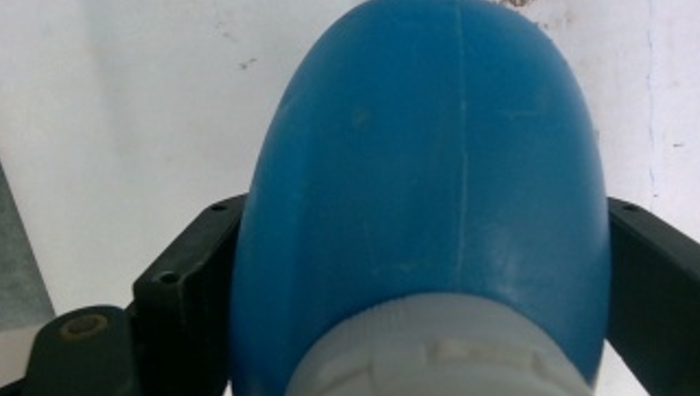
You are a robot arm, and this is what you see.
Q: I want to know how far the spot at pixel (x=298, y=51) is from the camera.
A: 21.0 cm.
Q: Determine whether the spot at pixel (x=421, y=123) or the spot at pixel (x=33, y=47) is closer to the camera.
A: The spot at pixel (x=421, y=123).
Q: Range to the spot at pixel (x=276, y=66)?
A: 21.2 cm.
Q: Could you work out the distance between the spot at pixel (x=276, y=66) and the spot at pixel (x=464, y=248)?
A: 16.4 cm.
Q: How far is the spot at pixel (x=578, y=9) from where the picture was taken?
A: 20.1 cm.
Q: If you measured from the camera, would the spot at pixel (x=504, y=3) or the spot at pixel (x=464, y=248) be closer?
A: The spot at pixel (x=464, y=248).
